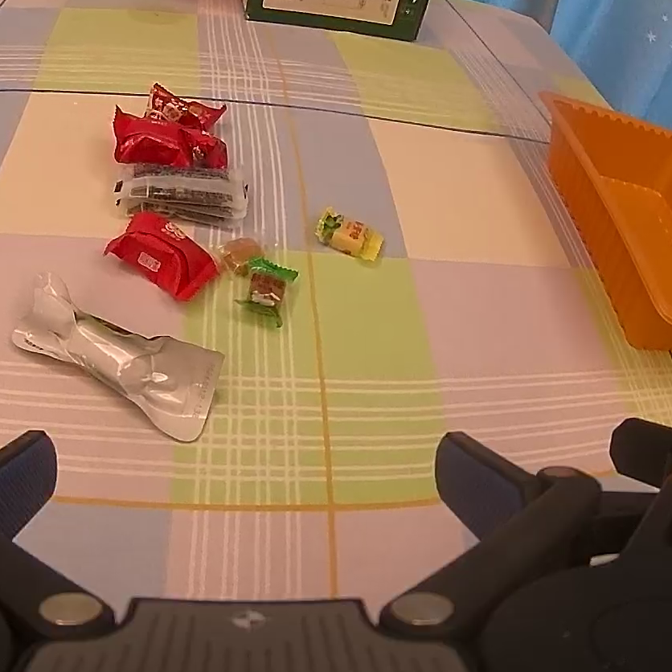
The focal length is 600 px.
Q: The red pack located at (153, 245) less wide than 1.5cm?
A: No.
Q: For this image, determine the depth of the red pack located at (153, 245). Use a full sentence.
A: The red pack located at (153, 245) has a depth from the camera of 35.2cm.
Q: Tell me how long the red pack located at (153, 245) is, end to end. Use a full sentence.
A: The longest measurement of the red pack located at (153, 245) is around 5.8cm.
